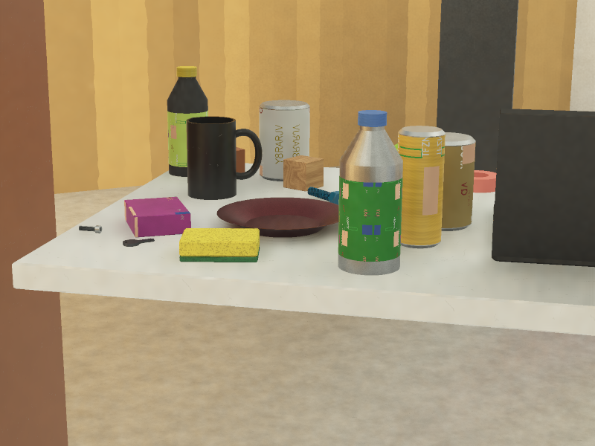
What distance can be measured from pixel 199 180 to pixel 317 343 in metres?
1.683

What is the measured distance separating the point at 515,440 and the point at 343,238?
59.19 inches

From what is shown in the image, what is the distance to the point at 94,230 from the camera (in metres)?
1.260

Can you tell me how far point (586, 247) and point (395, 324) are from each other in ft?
6.902

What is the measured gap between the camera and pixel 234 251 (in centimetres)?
114.5

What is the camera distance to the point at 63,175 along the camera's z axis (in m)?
4.848

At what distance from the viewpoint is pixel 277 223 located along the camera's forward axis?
1.295m

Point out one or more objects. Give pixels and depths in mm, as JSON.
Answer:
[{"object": "bottle", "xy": [370, 200], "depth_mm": 1086}, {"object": "box", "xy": [157, 216], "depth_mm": 1245}]

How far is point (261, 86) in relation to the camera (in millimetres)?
5188

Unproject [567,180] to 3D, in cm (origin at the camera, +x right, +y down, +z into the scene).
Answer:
(26.8, -4.2, 104.9)

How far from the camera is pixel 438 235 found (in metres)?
1.209

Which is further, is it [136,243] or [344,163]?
[136,243]

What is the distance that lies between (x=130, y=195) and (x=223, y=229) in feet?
0.989

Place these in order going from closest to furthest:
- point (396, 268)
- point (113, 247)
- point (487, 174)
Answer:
point (396, 268) → point (113, 247) → point (487, 174)

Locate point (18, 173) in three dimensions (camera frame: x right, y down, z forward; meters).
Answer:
(-0.434, -0.077, 1.643)

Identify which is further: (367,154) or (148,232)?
(148,232)

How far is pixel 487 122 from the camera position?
13.215 ft

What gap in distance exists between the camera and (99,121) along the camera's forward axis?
486.4 centimetres
